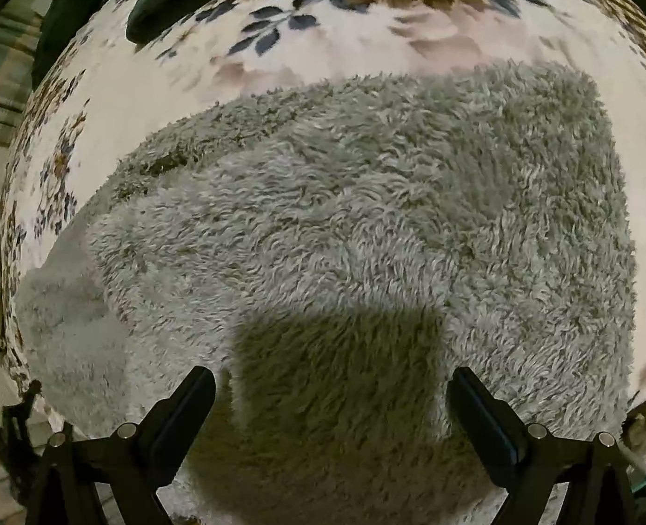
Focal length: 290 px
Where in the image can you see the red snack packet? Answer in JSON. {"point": null}
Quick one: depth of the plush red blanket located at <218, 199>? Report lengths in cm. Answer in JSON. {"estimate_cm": null}
Give the pixel coordinates of the floral blanket. Answer in JSON. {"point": [146, 88]}
